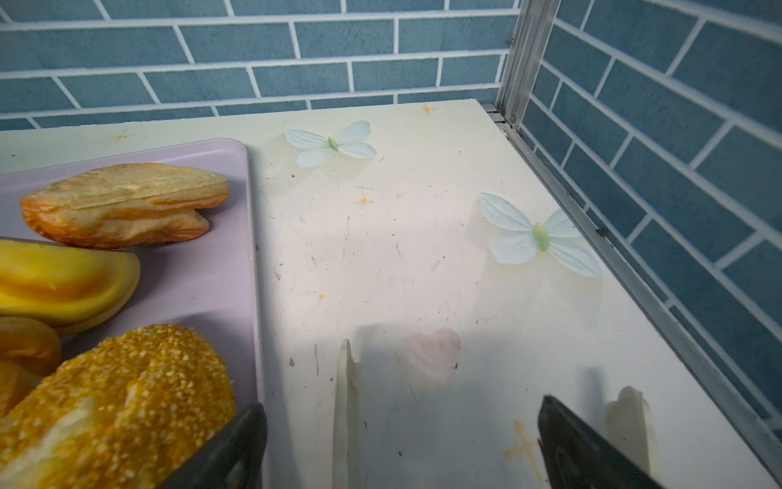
Which direction, right or left, would you tug the lilac tray seen at [196, 289] to get it farther from the middle of the image?
Left.
If this image were split down the middle into two tiles, which tile would hold the part of the lilac tray seen at [196, 289], left or right?
Left.
